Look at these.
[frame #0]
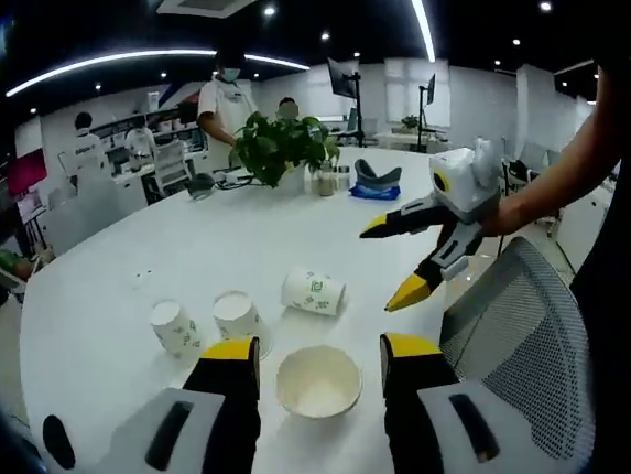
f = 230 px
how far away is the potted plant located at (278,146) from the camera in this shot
Around 28.3 inches.

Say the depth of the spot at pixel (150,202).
It's 97.7 inches away.

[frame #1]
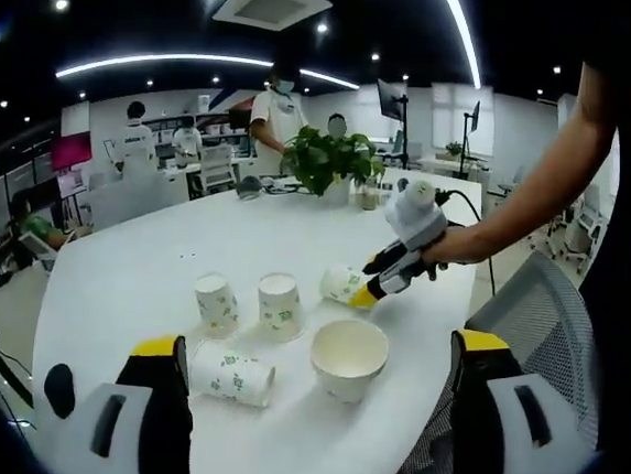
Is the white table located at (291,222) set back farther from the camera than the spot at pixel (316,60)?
Nope.

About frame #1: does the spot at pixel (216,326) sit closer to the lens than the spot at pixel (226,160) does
Yep.

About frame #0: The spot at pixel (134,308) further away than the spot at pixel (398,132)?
Nope.

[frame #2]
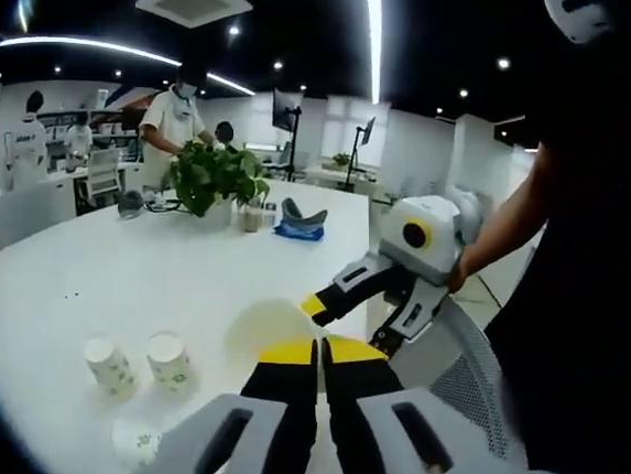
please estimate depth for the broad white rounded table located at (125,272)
The broad white rounded table located at (125,272) sits about 17.3 inches away.

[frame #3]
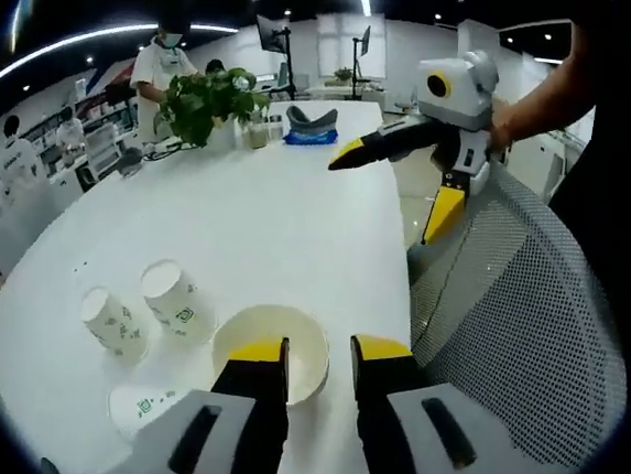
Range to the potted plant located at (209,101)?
I'd say 21.9 inches.

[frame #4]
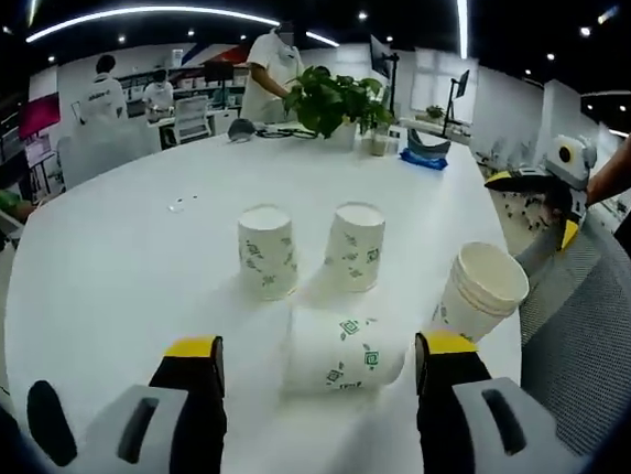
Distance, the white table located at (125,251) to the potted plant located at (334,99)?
About 26.7 inches apart.

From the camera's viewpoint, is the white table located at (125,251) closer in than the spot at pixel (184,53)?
Yep.

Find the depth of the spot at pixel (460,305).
Roughly 5.8 inches from the viewpoint.

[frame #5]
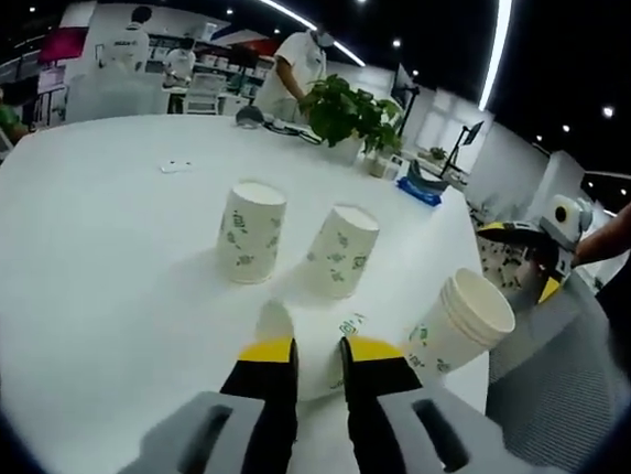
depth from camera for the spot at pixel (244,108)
Roughly 32.3 inches.

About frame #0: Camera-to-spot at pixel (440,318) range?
12.6 inches or so.

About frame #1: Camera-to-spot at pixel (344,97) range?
Close to 224.5 inches.

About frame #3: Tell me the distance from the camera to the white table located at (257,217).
Estimated at 16.3 inches.

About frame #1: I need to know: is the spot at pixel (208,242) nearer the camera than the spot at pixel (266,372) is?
Nope.

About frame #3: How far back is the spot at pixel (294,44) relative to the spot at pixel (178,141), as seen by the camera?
By about 127.4 inches.

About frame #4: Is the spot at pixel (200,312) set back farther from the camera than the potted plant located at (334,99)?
Nope.

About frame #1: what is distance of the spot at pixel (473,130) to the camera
Approximately 89.4 inches.

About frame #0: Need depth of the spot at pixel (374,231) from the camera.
Depth: 13.0 inches.

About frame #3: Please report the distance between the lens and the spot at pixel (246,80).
It's 23.2 inches away.

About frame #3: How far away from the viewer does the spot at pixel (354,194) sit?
The depth is 18.1 inches.

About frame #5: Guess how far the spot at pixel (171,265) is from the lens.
7.9 inches.

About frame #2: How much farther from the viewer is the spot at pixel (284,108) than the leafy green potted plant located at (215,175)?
Depth difference is 52.5 inches.

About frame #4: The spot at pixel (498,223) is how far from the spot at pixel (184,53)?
Around 247.2 inches, point to point.

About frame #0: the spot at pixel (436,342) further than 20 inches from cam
Nope.

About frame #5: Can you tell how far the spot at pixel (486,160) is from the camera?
Depth: 162.1 inches.

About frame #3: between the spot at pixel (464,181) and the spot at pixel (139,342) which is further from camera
The spot at pixel (139,342) is farther.

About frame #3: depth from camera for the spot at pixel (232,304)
It's roughly 10.7 inches from the lens.

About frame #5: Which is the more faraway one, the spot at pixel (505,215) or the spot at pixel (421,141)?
The spot at pixel (421,141), it's more distant.

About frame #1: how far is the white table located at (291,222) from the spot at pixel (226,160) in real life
Looks like 104.7 inches.

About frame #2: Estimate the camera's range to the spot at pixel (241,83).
Roughly 192.0 inches.

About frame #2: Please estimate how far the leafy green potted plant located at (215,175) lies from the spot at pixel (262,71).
201.8 inches or so.

